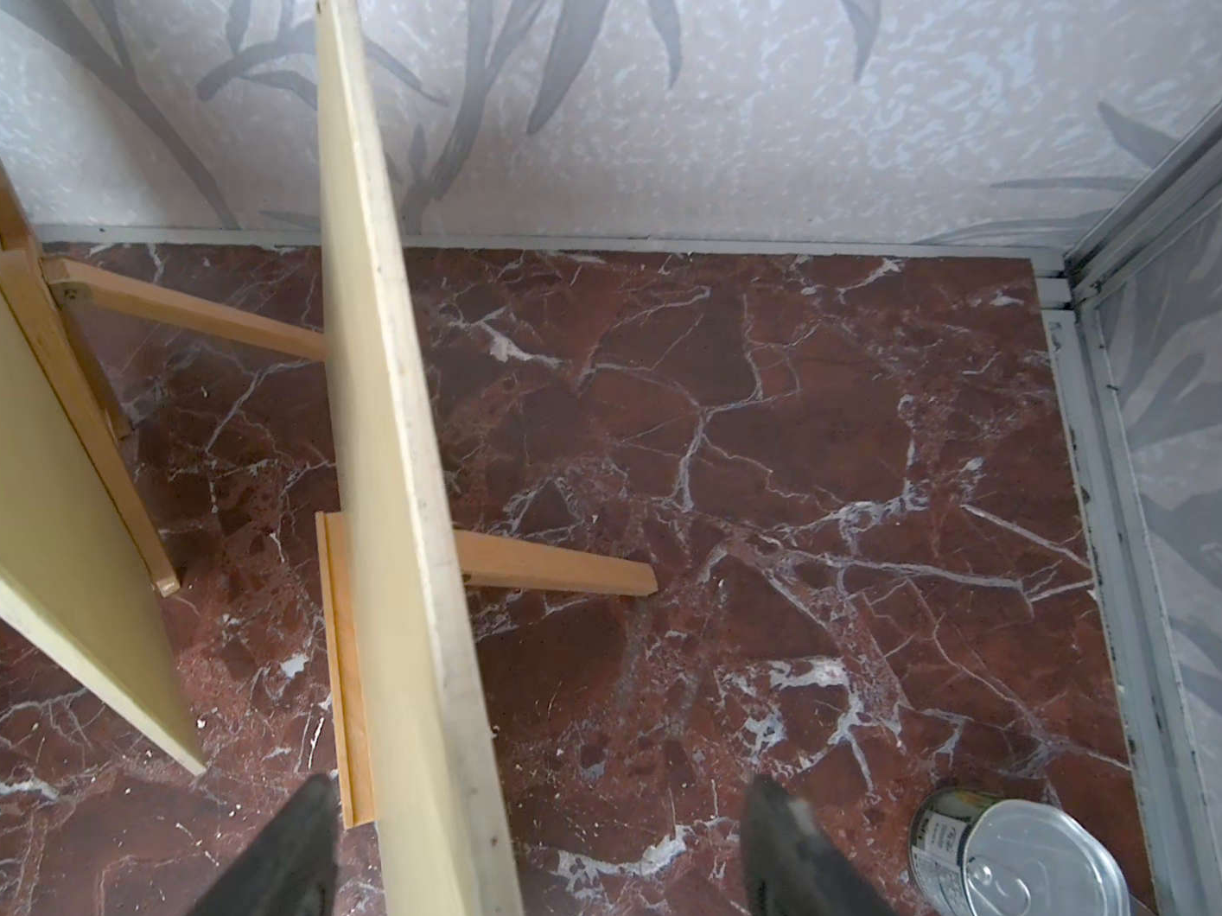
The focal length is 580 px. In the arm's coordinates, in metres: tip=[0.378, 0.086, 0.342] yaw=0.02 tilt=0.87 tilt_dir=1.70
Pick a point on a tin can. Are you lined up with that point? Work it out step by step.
Tin can: pixel (1012, 871)
Spot straight below the gripper: (599, 747)
Error right in the image ≈ 0.215 m
Error up in the image ≈ -0.051 m
Image right, in the arm's axes = (cos(yaw), sin(yaw)) = (cos(0.02), sin(0.02)) = (1.000, 0.020)
Image up, in the arm's axes = (-sin(yaw), cos(yaw)) = (-0.020, 1.000)
Move = error right × image right + error up × image up = 0.215 × (1.000, 0.020) + (-0.051) × (-0.020, 1.000) = (0.216, -0.047) m
Target = tip + move = (0.378, 0.086) + (0.216, -0.047) = (0.594, 0.039) m
Distance to move = √(0.216² + (-0.047)²) = 0.221 m
Lined up (within 0.02 m)? 0.221 ≥ 0.02, so no
